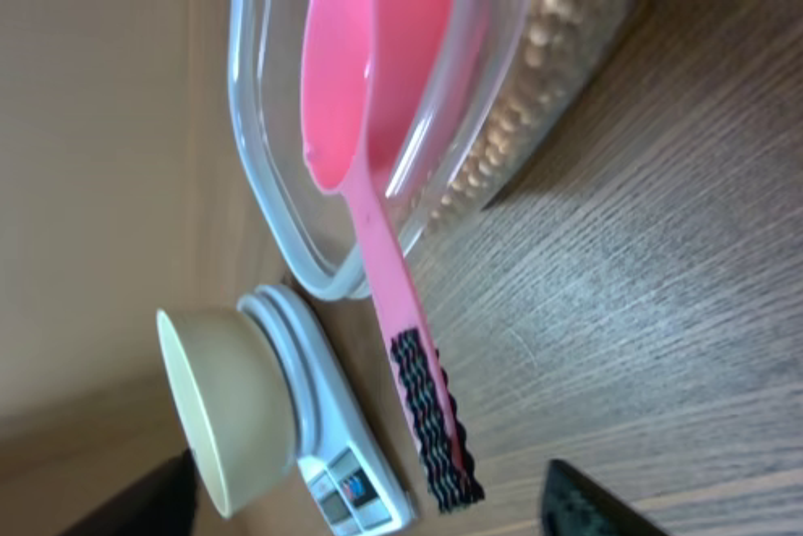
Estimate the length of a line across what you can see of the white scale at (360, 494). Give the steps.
Real span ~ 20.4 cm
Edge pixels: (254, 291), (379, 535)
Apparent span = sqrt((379 - 254)**2 + (535 - 291)**2) = 274 px
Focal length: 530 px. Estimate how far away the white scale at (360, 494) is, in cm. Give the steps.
Depth = focal length * real span / apparent span = 530 * 20.4 / 274 = 39.5 cm
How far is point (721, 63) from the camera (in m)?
0.128
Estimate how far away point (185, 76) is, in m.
0.554
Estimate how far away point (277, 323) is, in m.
0.387
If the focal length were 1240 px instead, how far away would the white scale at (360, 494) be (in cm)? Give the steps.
Depth = focal length * real span / apparent span = 1240 * 20.4 / 274 = 92.3 cm
